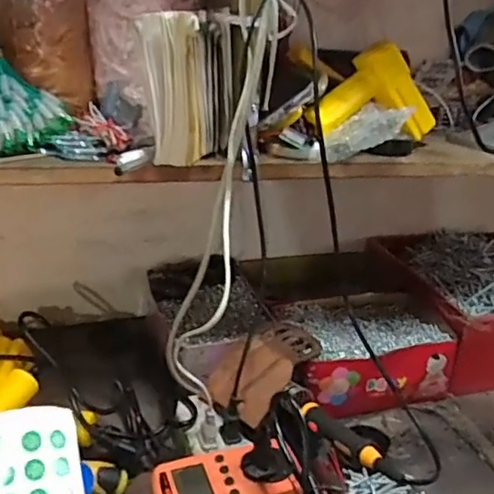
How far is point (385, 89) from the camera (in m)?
0.605
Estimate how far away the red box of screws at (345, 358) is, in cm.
72.1
